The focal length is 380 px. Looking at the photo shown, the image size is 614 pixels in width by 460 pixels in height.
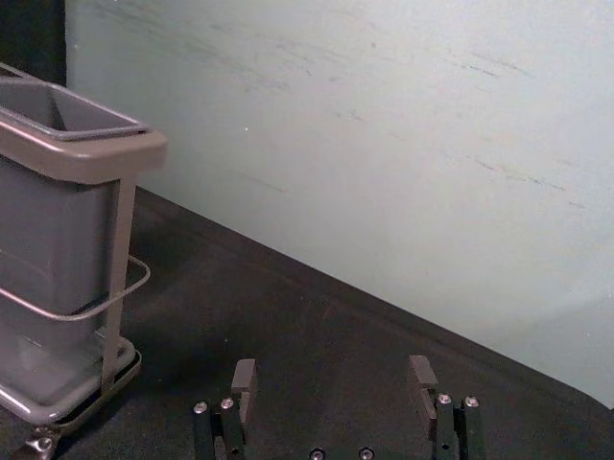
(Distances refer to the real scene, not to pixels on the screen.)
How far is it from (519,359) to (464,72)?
533 mm

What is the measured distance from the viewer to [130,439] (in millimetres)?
216

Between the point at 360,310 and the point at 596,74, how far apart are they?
19.16 inches

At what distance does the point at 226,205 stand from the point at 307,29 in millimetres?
373

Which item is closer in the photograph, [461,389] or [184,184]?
[461,389]

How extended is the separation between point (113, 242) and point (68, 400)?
9.3 cm

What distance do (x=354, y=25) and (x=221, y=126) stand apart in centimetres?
30.7

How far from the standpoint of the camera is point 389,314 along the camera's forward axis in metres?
0.40

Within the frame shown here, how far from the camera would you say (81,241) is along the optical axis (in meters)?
0.17

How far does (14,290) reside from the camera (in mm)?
182

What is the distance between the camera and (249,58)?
67.4 centimetres

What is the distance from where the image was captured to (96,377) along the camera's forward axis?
0.22 m

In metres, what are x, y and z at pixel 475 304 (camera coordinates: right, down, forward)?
(0.317, 0.138, 0.705)

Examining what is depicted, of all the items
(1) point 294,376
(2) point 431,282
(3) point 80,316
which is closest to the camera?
(3) point 80,316

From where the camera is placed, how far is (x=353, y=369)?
31.7 centimetres

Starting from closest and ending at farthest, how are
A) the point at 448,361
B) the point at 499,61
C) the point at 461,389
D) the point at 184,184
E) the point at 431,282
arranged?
the point at 461,389 → the point at 448,361 → the point at 499,61 → the point at 431,282 → the point at 184,184

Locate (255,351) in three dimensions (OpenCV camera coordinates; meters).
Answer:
(-0.041, 0.097, 0.303)

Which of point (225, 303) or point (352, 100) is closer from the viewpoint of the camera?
point (225, 303)

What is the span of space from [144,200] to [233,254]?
144 mm

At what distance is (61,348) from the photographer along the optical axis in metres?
0.19

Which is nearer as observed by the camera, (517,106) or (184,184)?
(517,106)

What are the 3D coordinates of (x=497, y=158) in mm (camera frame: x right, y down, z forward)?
(309, -117, 607)

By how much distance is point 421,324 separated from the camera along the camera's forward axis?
1.330 feet
